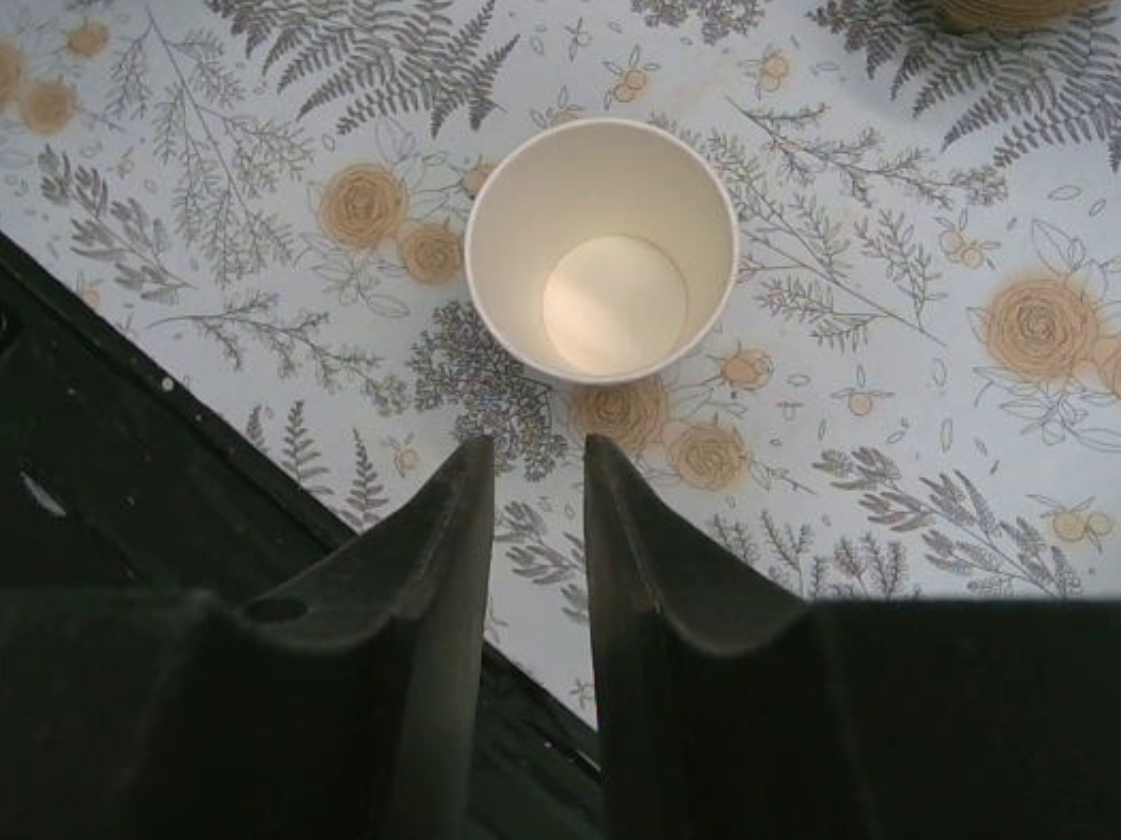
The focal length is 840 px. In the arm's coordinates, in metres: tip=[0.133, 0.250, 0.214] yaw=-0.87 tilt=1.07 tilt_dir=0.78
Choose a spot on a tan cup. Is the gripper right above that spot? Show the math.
Tan cup: pixel (602, 229)
Spot straight below the gripper: (617, 490)
Offset right in the picture ≈ -0.003 m
Offset up in the picture ≈ 0.108 m
Picture right, in the arm's axes = (cos(yaw), sin(yaw)) = (cos(-0.87), sin(-0.87)) = (0.645, -0.764)
Picture up, in the arm's axes = (-sin(yaw), cos(yaw)) = (0.764, 0.645)
Move = offset right × picture right + offset up × picture up = -0.003 × (0.645, -0.764) + 0.108 × (0.764, 0.645) = (0.081, 0.072) m
Goal = tip + move = (0.133, 0.250) + (0.081, 0.072) = (0.214, 0.322) m
Length of the move = √(0.081² + 0.072²) = 0.108 m
Lined up (within 0.02 m)? 0.108 ≥ 0.02, so no
